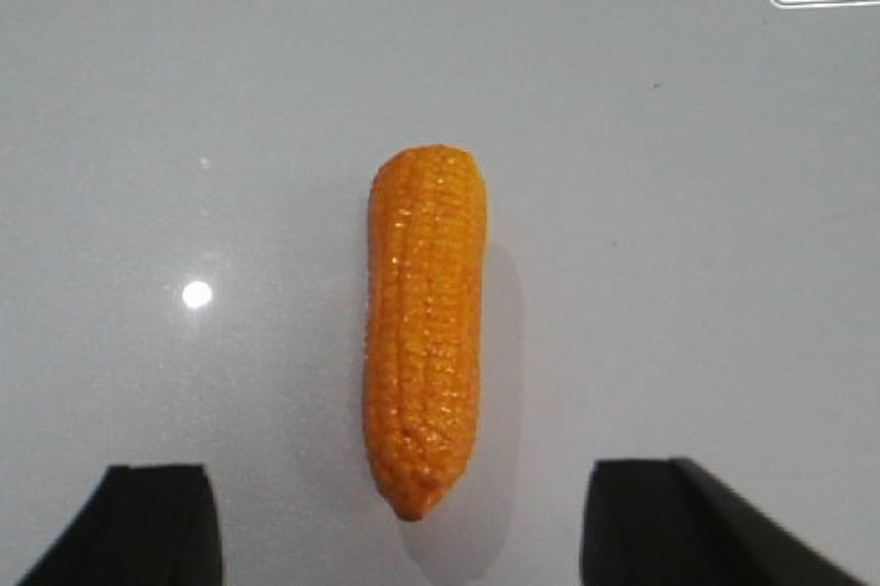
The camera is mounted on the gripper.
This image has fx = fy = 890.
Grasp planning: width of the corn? roughly 3.8 cm
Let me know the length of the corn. Looks like 13.1 cm.
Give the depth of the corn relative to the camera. I'd say 31.0 cm.
